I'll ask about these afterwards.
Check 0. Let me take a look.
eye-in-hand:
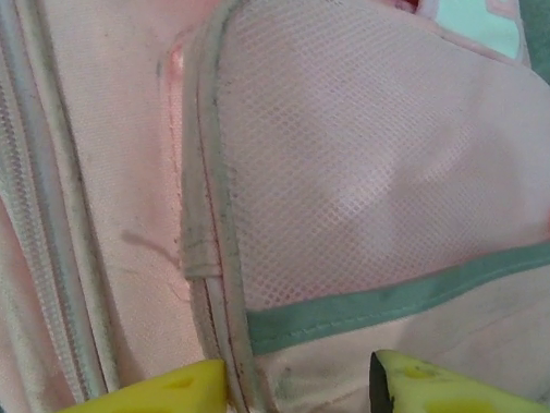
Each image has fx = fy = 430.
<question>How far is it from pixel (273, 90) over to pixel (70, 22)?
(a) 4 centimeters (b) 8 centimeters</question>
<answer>(b) 8 centimeters</answer>
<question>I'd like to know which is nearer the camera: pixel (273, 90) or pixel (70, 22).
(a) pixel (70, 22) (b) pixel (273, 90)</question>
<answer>(b) pixel (273, 90)</answer>
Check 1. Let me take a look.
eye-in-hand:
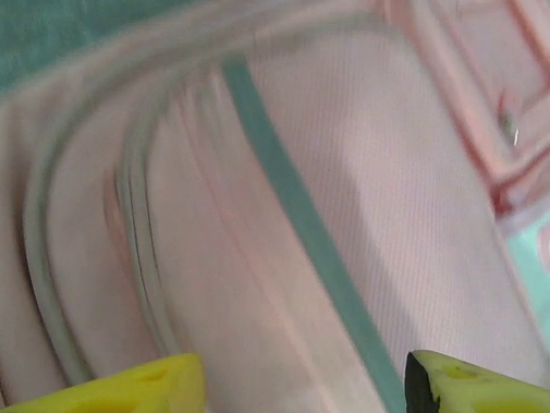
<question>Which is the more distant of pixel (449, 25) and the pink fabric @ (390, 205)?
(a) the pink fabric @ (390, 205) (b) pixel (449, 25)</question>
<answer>(b) pixel (449, 25)</answer>
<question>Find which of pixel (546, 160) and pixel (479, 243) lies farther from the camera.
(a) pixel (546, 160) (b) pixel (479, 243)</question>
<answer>(a) pixel (546, 160)</answer>
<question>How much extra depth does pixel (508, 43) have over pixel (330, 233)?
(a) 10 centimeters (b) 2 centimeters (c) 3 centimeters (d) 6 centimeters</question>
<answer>(a) 10 centimeters</answer>
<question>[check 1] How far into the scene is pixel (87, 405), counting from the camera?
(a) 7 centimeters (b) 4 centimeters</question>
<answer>(a) 7 centimeters</answer>
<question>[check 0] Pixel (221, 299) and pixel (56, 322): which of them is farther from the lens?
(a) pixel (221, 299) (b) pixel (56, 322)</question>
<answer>(b) pixel (56, 322)</answer>
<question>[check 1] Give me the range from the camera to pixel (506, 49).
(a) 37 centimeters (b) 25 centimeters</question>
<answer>(b) 25 centimeters</answer>
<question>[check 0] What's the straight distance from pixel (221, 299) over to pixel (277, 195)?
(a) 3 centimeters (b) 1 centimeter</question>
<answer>(a) 3 centimeters</answer>
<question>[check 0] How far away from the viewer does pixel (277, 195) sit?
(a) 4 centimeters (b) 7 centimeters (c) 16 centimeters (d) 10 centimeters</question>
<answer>(d) 10 centimeters</answer>
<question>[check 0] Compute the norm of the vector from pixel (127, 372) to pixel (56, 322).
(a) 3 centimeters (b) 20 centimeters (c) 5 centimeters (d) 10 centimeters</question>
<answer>(a) 3 centimeters</answer>
